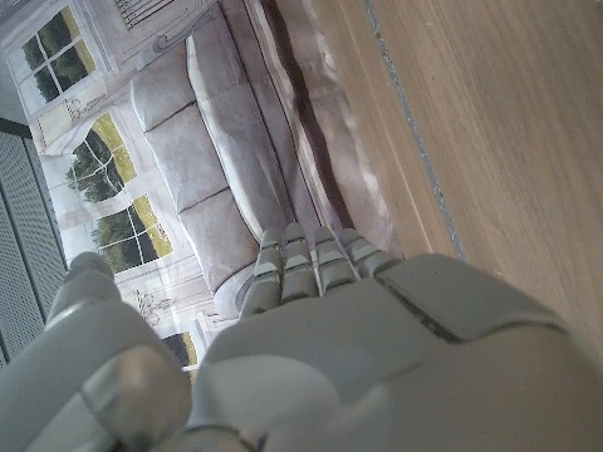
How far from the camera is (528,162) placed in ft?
0.70

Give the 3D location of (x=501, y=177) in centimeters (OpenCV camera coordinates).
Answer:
(15.6, -3.5, 24.5)

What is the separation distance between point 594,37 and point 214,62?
1.972 feet

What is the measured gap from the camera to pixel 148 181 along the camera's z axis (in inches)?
24.82

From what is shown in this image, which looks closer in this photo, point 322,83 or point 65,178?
point 322,83

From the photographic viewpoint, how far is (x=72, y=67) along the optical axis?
695 millimetres

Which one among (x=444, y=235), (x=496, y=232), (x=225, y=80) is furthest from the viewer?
(x=225, y=80)

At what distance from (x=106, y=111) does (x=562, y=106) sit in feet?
2.52

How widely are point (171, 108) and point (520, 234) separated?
0.63 metres

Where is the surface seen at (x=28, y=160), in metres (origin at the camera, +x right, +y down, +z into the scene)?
(-1.523, -0.339, 1.397)

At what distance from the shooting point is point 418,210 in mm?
447

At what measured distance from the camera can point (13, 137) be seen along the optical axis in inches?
53.58

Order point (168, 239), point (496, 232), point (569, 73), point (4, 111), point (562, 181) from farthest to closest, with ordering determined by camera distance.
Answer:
point (4, 111) > point (168, 239) > point (496, 232) > point (562, 181) > point (569, 73)

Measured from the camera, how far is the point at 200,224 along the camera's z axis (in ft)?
2.01

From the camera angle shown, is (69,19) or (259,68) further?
(69,19)

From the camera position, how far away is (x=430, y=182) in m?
0.37

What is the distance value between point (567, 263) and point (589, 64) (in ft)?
0.38

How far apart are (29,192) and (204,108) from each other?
1.45 meters

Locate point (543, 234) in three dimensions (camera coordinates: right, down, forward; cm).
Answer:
(17.0, 0.6, 22.4)

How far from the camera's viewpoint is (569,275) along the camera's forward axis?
21.4cm

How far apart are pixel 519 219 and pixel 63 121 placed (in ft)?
3.21

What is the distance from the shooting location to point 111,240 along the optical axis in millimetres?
694

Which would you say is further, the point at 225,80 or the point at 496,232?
the point at 225,80
